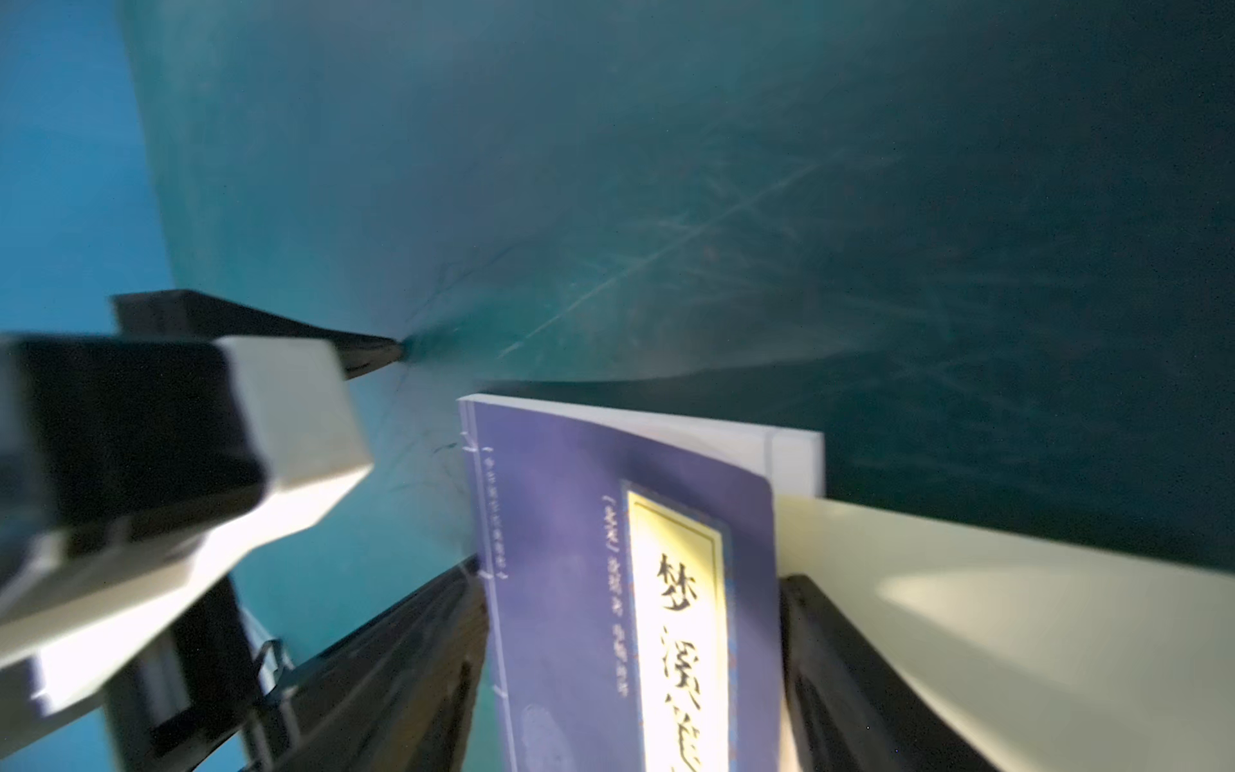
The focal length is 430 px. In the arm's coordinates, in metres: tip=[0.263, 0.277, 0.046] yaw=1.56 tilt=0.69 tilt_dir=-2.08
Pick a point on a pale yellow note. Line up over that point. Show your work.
Pale yellow note: at (1003, 635)
Going straight down, the gripper lands at: (670, 569)
Offset right in the image ≈ 0.067 m
Offset up in the image ≈ 0.006 m, ignoring height (the point only appears below the landing spot because of the viewpoint)
Image right, in the arm's axes = (cos(yaw), sin(yaw)) = (cos(1.56), sin(1.56)) = (0.011, 1.000)
Image up, in the arm's axes = (-sin(yaw), cos(yaw)) = (-1.000, 0.011)
Move = offset right × image right + offset up × image up = 0.067 × (0.011, 1.000) + 0.006 × (-1.000, 0.011) = (-0.005, 0.067) m
New position = tip + move = (0.263, 0.277) + (-0.005, 0.067) = (0.258, 0.344) m
Distance to move = √((-0.005)² + 0.067²) = 0.067 m
Already lined up (within 0.02 m)? 0.067 ≥ 0.02, so no
